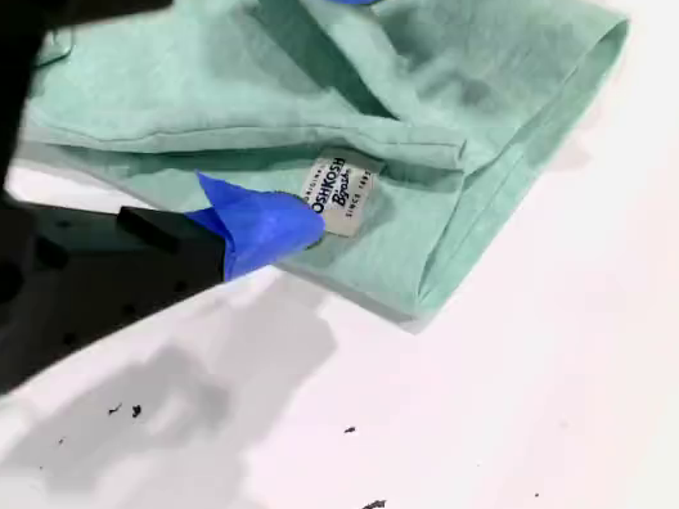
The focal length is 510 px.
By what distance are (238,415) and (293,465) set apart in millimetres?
18

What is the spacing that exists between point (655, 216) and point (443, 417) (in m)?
0.059

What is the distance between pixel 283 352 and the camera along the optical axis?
11.7cm

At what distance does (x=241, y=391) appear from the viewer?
0.387 ft

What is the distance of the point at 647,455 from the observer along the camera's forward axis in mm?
90

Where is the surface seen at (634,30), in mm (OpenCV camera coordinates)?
(65, -50, 111)

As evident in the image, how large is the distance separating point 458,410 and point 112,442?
85 millimetres

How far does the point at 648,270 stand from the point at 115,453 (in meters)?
0.127

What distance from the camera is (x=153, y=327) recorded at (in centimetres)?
13.1

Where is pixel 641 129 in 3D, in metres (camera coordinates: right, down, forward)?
(0.063, -0.026, 0.105)

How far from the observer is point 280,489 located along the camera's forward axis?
0.108 meters

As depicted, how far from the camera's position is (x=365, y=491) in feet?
0.338

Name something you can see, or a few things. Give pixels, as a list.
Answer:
- small white sewn label (338, 194)
- tshirt (480, 58)

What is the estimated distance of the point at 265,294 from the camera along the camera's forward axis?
0.123 metres

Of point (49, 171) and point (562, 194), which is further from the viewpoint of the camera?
point (49, 171)

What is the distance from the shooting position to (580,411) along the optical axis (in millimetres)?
95

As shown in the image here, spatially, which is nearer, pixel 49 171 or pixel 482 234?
pixel 482 234
